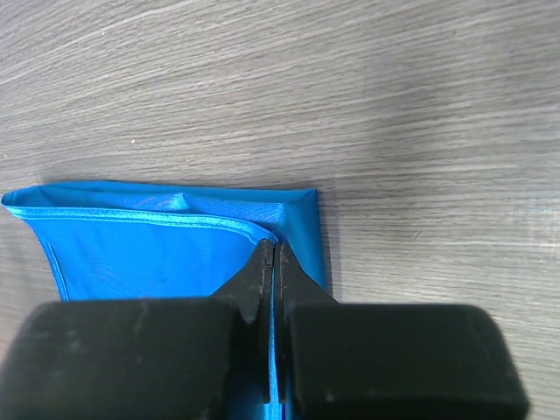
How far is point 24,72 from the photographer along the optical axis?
243mm

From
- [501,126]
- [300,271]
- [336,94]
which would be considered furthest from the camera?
[336,94]

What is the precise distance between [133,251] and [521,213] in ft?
0.724

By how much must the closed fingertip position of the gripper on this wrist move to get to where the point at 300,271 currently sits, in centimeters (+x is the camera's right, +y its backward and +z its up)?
(0.9, 4.3, -0.1)

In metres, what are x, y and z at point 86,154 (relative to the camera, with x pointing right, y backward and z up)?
(-0.137, -0.238, 0.039)

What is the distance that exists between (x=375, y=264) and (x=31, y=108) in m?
0.266

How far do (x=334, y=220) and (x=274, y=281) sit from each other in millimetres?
77

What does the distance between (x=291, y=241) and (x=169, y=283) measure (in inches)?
4.29

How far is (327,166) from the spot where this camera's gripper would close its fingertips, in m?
0.048

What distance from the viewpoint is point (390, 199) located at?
0.155m

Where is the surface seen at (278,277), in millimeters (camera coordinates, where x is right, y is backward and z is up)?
(-1, -101, -20)

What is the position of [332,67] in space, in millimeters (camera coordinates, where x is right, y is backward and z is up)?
(22, -150, 62)

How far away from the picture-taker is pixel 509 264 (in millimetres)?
140

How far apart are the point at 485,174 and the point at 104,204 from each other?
8.67 inches

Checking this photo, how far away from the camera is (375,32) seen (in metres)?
0.139

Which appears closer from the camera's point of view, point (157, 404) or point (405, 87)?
point (157, 404)

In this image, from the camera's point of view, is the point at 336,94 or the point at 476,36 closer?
the point at 476,36

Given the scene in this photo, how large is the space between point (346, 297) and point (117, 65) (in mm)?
188

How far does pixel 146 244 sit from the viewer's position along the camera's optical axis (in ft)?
0.735

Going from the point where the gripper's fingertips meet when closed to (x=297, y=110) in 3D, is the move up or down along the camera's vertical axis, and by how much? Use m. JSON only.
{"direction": "up", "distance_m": 0.065}

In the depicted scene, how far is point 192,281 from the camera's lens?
22.2 cm

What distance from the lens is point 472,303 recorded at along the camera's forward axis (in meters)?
0.151

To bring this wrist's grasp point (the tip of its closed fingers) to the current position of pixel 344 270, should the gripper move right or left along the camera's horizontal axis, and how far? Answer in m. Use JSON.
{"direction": "right", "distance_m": 0.035}

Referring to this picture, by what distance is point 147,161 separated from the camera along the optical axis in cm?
21.4

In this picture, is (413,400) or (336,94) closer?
(413,400)

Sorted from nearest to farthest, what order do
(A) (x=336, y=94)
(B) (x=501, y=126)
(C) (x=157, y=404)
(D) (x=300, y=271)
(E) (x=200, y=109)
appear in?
(C) (x=157, y=404) → (D) (x=300, y=271) → (B) (x=501, y=126) → (A) (x=336, y=94) → (E) (x=200, y=109)

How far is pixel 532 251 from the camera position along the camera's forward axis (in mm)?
135
